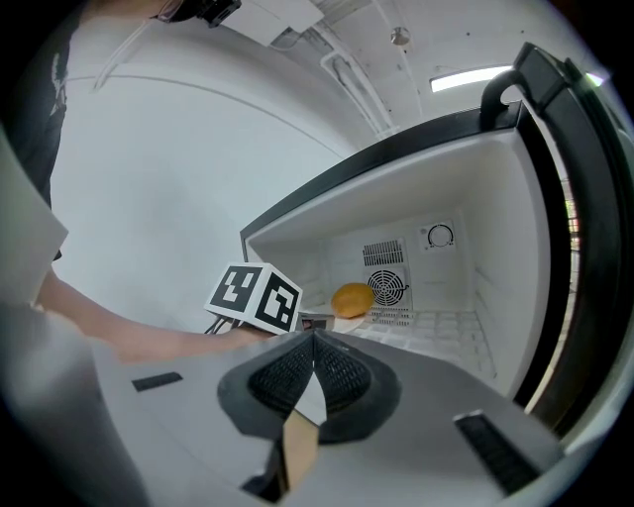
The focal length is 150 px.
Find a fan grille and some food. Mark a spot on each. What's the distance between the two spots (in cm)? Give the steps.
Fan grille: pixel (388, 287), depth ≈ 28.3 cm
Food: pixel (353, 300), depth ≈ 25.6 cm
Offset in the image plane ≈ 8.3 cm
Depth offset = 28.3 - 25.6 = 2.7 cm
Total distance = √(offset in the image plane² + depth offset²) = √(8.3² + 2.7²) = 8.7 cm
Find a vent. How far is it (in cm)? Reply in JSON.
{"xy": [386, 253], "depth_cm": 29.2}
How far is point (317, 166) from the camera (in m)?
1.02
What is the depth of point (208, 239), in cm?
46.1
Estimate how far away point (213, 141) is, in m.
0.48
